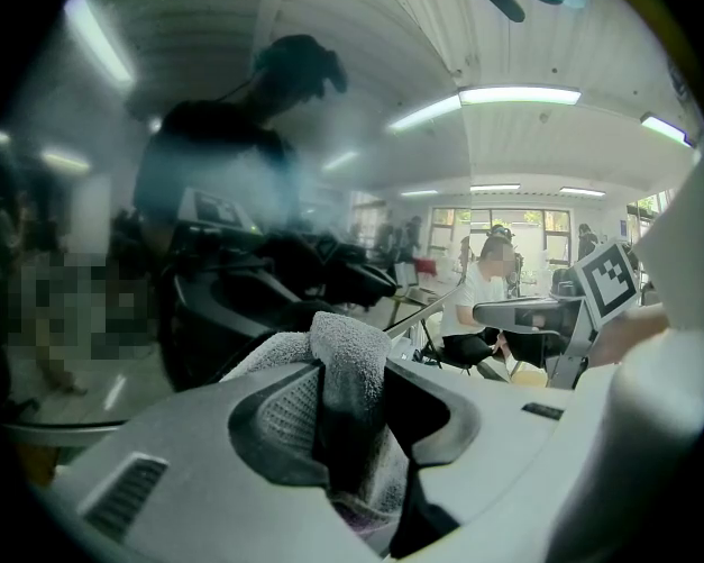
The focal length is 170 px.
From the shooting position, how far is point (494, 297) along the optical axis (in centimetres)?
101.2

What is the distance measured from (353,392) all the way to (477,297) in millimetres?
1199

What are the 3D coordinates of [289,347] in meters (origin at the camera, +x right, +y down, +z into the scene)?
(-0.041, 0.043, 0.104)

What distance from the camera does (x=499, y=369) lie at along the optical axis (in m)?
0.753

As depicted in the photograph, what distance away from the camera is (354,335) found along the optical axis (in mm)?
101

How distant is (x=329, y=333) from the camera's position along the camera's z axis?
10.1 centimetres

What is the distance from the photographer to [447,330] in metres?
1.136

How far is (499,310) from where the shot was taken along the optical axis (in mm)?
183

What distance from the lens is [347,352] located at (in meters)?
0.094

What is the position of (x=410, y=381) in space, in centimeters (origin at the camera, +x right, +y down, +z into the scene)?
(3.1, 5.3, 8.1)

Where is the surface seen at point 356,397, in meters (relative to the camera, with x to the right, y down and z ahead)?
(0.003, 0.066, 0.086)

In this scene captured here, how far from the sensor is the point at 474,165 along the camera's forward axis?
8.560ft

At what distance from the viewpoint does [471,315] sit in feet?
3.050
